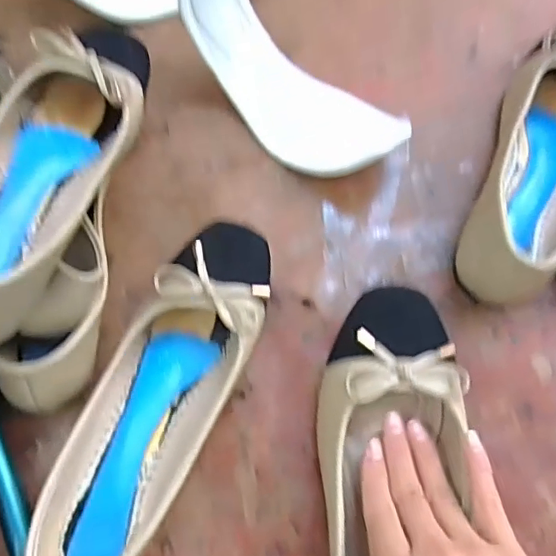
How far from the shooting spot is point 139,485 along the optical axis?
33.0 cm

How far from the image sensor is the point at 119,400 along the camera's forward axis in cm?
34.8

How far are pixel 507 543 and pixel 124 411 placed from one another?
9.19 inches

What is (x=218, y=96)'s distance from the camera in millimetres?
425

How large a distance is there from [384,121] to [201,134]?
14.2 centimetres

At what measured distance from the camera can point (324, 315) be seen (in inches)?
14.76

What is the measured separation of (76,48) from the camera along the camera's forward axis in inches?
13.15

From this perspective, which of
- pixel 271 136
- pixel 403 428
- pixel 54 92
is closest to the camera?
pixel 403 428

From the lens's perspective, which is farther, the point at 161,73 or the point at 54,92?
the point at 161,73

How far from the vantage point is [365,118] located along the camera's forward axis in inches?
15.45

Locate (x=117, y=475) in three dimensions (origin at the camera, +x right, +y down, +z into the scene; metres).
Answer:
(-0.101, 0.124, 0.330)

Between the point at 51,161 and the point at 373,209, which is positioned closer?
the point at 51,161

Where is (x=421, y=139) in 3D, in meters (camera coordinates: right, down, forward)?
(0.114, -0.110, 0.420)

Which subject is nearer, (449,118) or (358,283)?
(358,283)

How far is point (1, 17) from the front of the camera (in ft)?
1.439

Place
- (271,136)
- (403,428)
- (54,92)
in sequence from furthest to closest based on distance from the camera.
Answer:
(271,136) > (54,92) > (403,428)

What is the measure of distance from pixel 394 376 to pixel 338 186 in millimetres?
158

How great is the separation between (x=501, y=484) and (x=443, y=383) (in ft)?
0.276

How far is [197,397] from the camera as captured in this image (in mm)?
349

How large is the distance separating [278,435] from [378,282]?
0.422 feet

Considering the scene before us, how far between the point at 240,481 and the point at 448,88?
341 mm

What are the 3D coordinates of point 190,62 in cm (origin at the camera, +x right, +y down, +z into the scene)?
(-7.3, -18.0, 43.5)

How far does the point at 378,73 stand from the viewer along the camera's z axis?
0.440 meters
